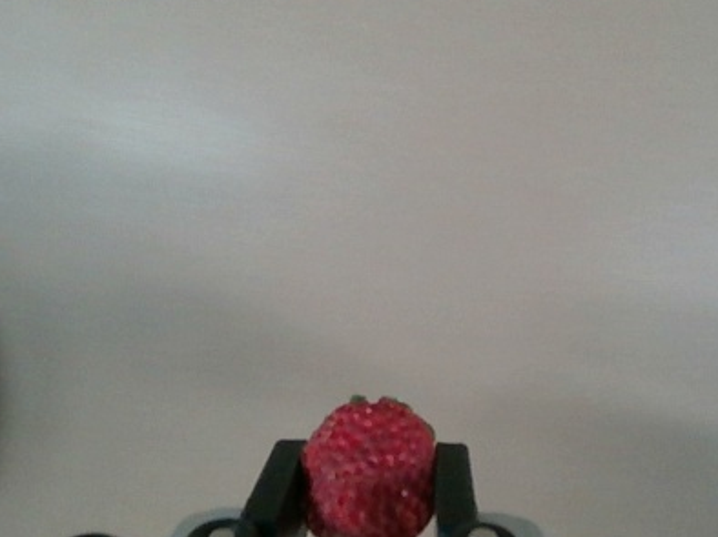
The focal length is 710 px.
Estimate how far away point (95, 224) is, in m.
0.33
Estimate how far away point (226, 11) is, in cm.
32.0
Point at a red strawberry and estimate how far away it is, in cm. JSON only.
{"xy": [369, 457], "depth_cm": 13.8}
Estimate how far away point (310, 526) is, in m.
0.14
